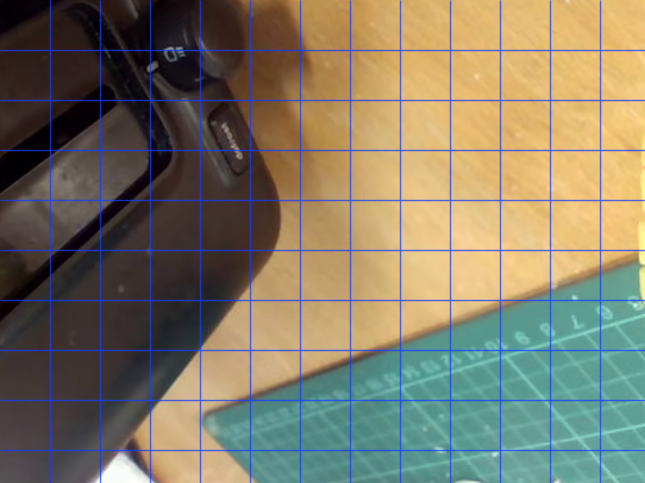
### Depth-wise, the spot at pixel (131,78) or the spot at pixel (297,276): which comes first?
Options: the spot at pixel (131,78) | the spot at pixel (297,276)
the spot at pixel (131,78)

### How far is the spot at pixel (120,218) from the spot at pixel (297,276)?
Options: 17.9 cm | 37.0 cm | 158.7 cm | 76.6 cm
17.9 cm

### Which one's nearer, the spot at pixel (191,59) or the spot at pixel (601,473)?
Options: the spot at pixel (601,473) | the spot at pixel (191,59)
the spot at pixel (191,59)

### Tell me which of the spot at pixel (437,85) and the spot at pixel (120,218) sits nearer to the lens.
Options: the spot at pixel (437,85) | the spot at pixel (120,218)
the spot at pixel (120,218)

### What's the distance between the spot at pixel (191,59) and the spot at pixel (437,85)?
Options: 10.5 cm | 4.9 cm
10.5 cm

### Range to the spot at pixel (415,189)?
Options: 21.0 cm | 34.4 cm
34.4 cm

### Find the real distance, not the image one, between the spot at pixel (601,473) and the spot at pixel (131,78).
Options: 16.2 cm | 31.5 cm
31.5 cm

